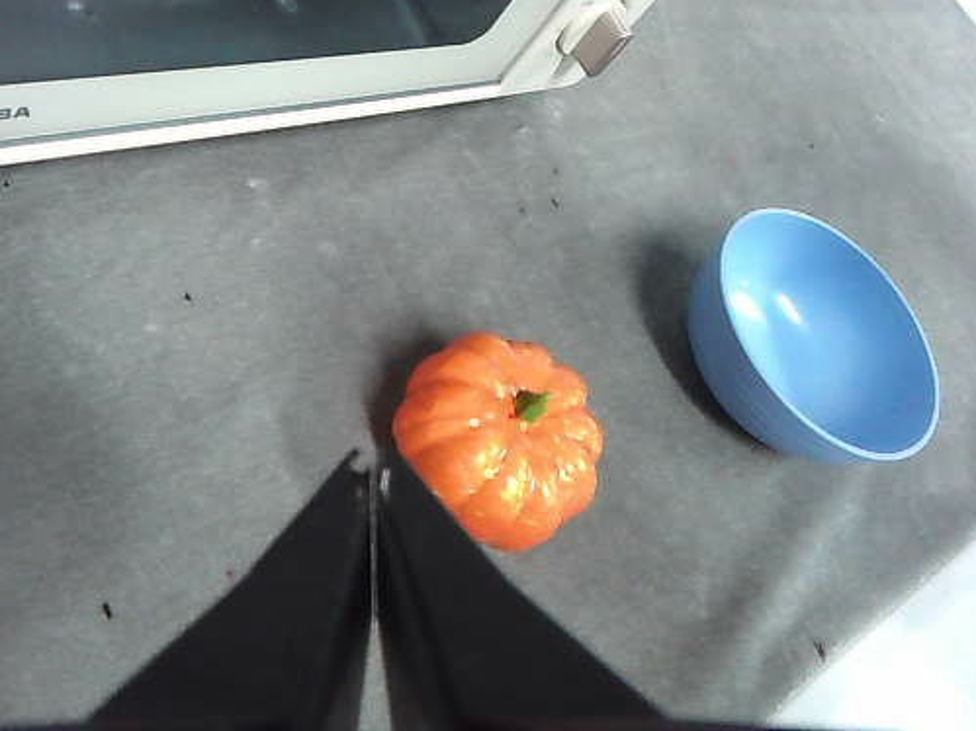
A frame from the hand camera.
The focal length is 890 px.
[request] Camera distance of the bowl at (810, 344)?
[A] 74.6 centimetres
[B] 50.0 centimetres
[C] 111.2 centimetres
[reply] [B] 50.0 centimetres
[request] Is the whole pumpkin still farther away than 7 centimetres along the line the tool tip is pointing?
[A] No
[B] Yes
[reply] [B] Yes
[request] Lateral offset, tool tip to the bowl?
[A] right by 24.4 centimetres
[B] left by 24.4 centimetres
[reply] [A] right by 24.4 centimetres
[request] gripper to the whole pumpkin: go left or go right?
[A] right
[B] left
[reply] [A] right
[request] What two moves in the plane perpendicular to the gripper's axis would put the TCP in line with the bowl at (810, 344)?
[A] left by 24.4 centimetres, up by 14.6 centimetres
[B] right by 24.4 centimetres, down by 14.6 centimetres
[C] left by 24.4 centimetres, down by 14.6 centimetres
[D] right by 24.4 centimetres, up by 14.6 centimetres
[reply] [B] right by 24.4 centimetres, down by 14.6 centimetres
